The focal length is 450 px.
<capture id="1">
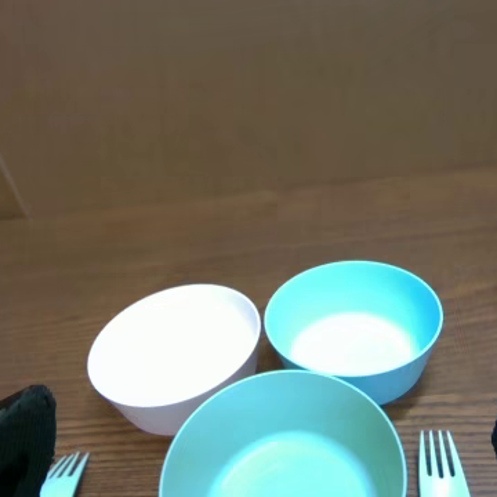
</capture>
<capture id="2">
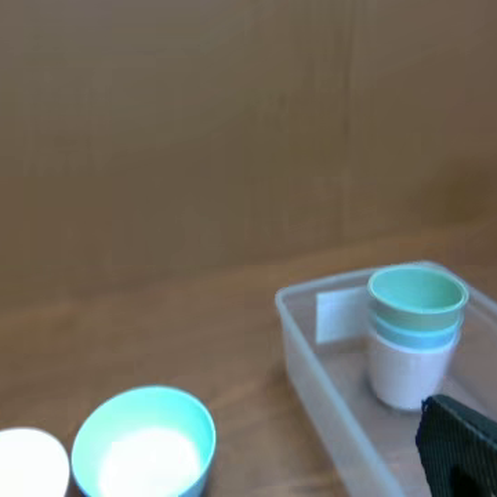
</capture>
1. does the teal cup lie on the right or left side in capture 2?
left
